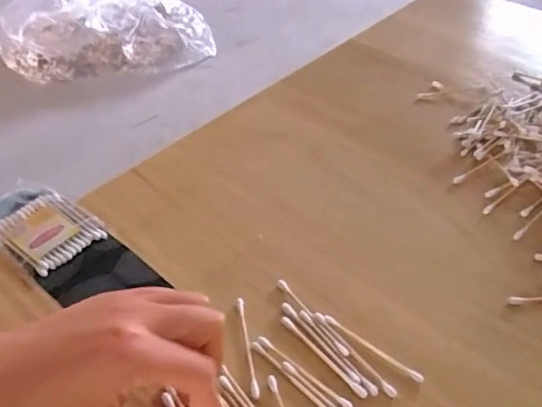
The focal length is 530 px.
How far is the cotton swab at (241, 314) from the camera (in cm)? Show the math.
Edges: (239, 297), (256, 400)
Actual size ≈ 6.6 cm
Apparent size = √((256 - 239)² + (400 - 297)²) = 104 px
Depth = focal length × actual size / apparent size = 530 × 6.6 / 104 = 33.6 cm
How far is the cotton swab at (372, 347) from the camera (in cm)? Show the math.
Edges: (323, 317), (423, 381)
Actual size ≈ 7.5 cm
Apparent size = √((423 - 323)² + (381 - 317)²) = 119 px
Depth = focal length × actual size / apparent size = 530 × 7.5 / 119 = 33.4 cm
